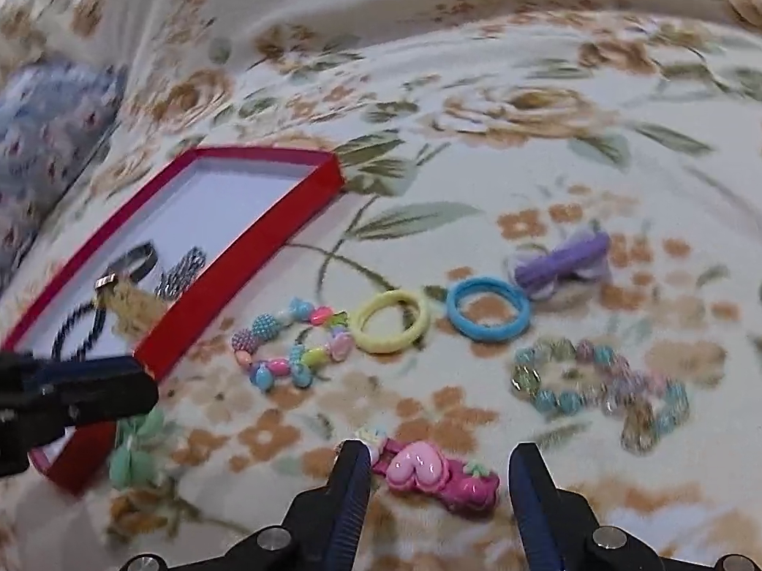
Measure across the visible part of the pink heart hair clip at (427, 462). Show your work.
True size ≈ 1.7 cm
Edge pixels: (418, 491), (434, 445)
Apparent size = √((434 − 418)² + (491 − 445)²) = 49 px
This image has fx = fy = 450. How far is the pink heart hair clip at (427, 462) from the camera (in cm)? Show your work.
Depth = focal length × true size / apparent size = 450 × 1.7 / 49 = 15.6 cm
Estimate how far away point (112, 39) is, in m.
0.567
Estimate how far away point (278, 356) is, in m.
0.217
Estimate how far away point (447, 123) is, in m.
0.340
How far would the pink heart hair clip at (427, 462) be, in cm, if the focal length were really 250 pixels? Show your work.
Depth = focal length × true size / apparent size = 250 × 1.7 / 49 = 8.7 cm
